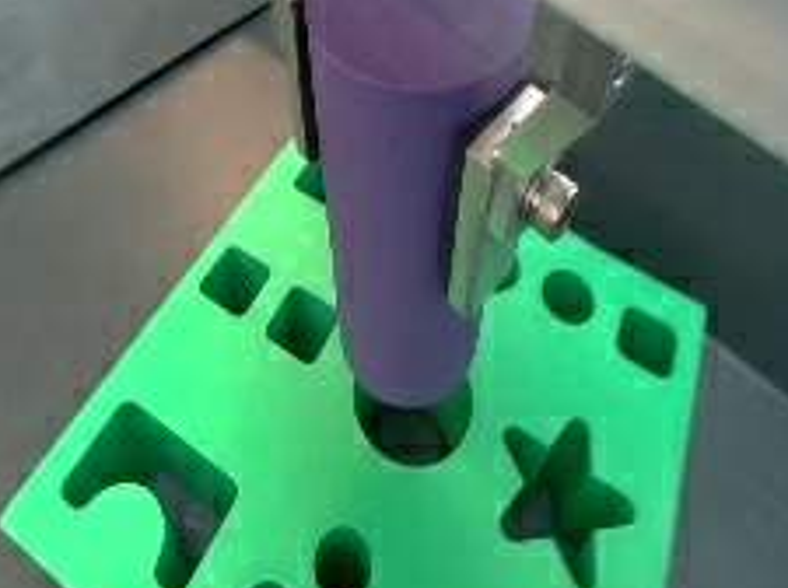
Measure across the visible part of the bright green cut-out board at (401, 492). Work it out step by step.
Real size: about 23.7 cm
Edge pixels: (97, 396), (668, 576)
Size in the image = sqrt((668 - 97)^2 + (576 - 396)^2) = 599 px
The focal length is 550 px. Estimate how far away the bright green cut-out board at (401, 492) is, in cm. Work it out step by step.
Depth = focal length * real size / size in the image = 550 * 23.7 / 599 = 21.8 cm
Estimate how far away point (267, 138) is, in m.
0.390
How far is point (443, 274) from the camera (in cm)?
15.0
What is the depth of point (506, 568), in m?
0.206
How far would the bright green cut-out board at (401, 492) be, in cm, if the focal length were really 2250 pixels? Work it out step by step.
Depth = focal length * real size / size in the image = 2250 * 23.7 / 599 = 89.0 cm
